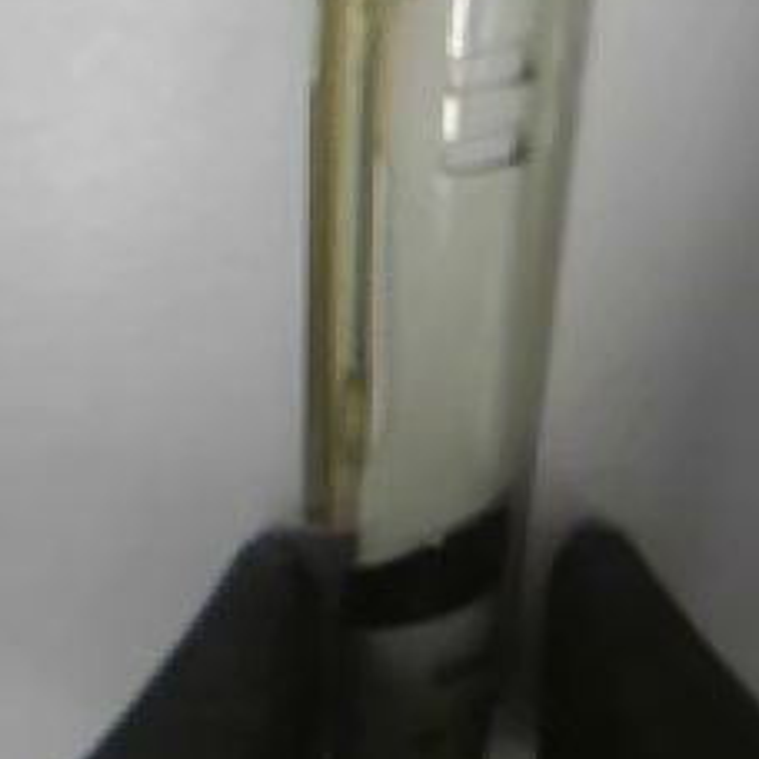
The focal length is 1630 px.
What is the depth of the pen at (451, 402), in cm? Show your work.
Actual size: about 1.5 cm
Opposite edges: (308, 393), (540, 409)
Apparent size = sqrt((540 - 308)^2 + (409 - 393)^2) = 233 px
Distance = focal length * actual size / apparent size = 1630 * 1.5 / 233 = 10.5 cm
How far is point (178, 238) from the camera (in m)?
0.106
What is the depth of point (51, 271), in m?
0.108
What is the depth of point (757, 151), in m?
0.101
